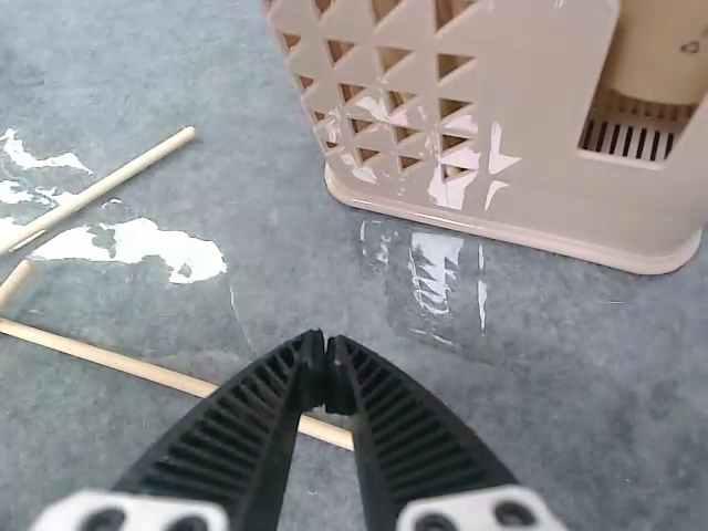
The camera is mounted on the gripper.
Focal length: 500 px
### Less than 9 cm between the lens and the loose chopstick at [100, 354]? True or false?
False

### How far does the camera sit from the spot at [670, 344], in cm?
About 16.7 cm

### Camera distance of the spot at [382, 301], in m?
About 0.192 m

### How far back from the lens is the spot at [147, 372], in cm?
About 19.4 cm

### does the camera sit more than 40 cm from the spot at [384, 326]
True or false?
False

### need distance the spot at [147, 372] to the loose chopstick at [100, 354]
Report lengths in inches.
About 0.9 in

